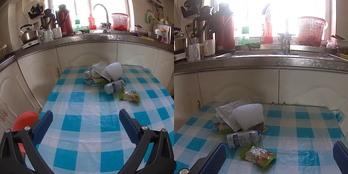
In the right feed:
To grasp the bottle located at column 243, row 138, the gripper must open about 4cm.
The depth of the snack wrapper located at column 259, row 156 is 30cm.
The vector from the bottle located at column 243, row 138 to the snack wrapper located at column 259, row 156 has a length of 7cm.
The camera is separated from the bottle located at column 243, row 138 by 33cm.
